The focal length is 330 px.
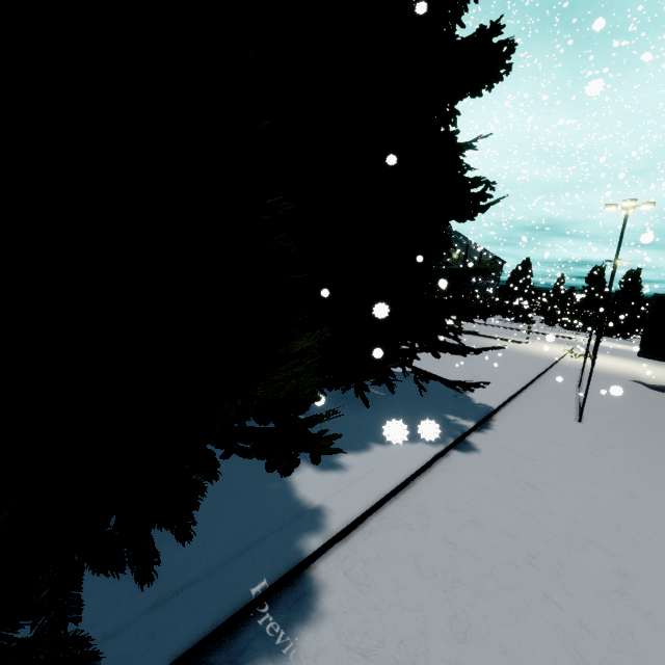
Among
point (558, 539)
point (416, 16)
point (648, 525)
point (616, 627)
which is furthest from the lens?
point (416, 16)

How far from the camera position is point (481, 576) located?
9.89 feet

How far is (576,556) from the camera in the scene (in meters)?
3.42

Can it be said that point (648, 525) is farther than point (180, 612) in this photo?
Yes

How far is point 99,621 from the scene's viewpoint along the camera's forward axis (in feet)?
6.82

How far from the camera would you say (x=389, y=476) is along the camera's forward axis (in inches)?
162

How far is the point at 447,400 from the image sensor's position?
306 inches

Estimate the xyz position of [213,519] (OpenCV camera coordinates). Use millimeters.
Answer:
(-1100, 1724, 3074)

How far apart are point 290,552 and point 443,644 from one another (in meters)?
1.27

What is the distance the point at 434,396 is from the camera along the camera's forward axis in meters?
7.99

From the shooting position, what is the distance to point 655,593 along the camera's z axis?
315 cm

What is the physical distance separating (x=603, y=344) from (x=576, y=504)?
45409mm

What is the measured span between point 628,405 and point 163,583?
1361cm

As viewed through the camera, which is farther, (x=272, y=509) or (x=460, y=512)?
(x=460, y=512)

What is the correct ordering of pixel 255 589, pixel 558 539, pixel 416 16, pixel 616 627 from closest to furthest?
pixel 255 589, pixel 616 627, pixel 558 539, pixel 416 16

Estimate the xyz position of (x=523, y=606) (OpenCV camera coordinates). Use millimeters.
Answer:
(1586, 2277, 2766)

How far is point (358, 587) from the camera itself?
107 inches

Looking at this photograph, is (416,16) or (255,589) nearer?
(255,589)

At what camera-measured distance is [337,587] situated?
2701 mm

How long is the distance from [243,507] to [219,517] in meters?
0.25

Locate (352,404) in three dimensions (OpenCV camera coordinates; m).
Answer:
(0.40, 1.44, 6.64)

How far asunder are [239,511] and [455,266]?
234 feet

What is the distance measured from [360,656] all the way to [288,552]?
0.84m
